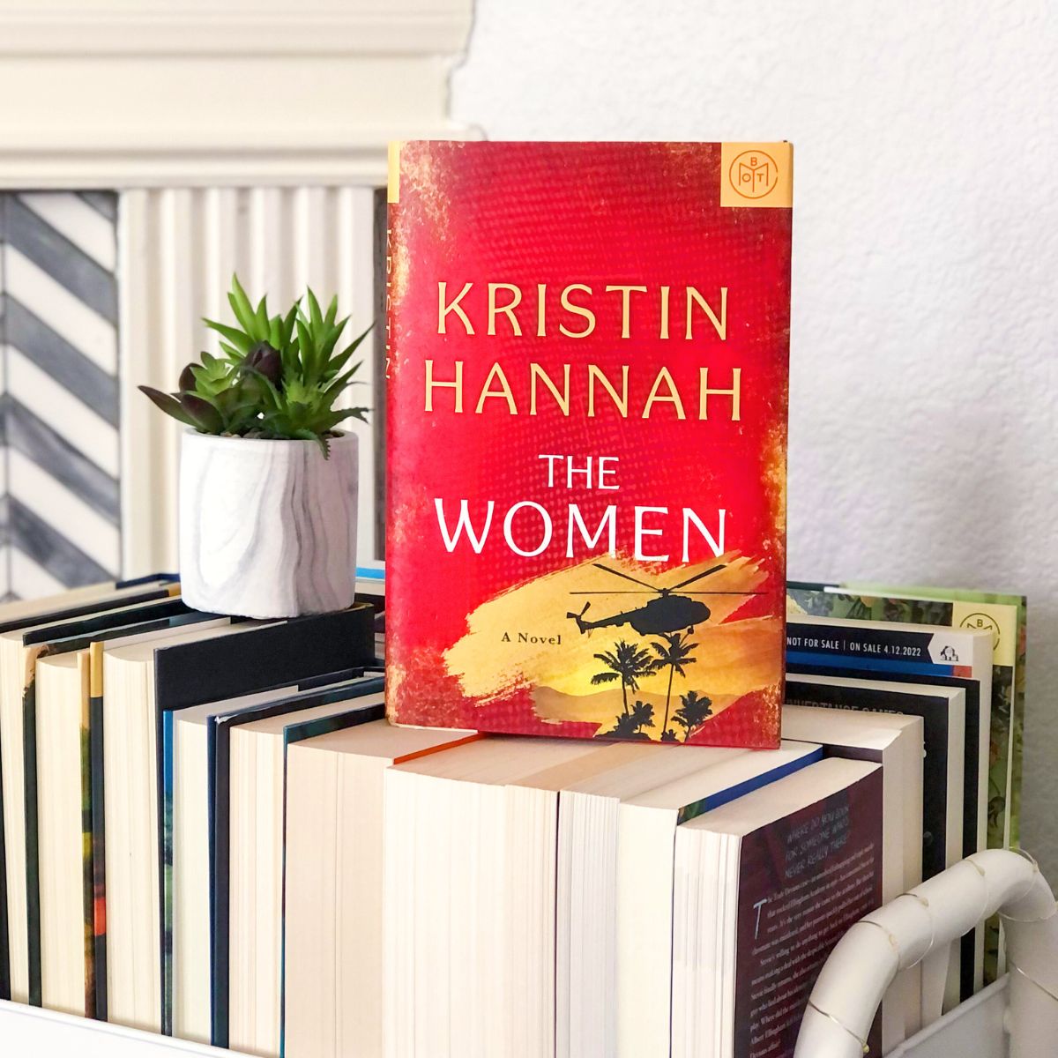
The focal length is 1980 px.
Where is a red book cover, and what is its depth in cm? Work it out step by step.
Position in the image: (589, 438)
Opposite edges: (585, 146), (589, 734)
Size in pixels = sqrt((589 - 585)**2 + (734 - 146)**2) = 588 px
Actual size ~ 21.2 cm
Distance from the camera = focal length * actual size / size in pixels = 1980 * 21.2 / 588 = 71.4 cm
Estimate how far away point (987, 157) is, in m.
0.945
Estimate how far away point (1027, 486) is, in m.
0.951
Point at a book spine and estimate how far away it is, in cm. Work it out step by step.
Position in the image: (388, 384)
Opposite edges: (392, 143), (392, 723)
Size in pixels = 723 - 143 = 580 px
Actual size ~ 21.3 cm
Distance from the camera = focal length * actual size / size in pixels = 1980 * 21.3 / 580 = 72.7 cm
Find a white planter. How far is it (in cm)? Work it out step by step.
Position in the image: (266, 525)
Opposite edges: (180, 467), (355, 582)
Size in pixels = sqrt((355 - 180)**2 + (582 - 467)**2) = 209 px
Actual size ~ 8.4 cm
Distance from the camera = focal length * actual size / size in pixels = 1980 * 8.4 / 209 = 79.6 cm
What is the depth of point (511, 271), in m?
0.716
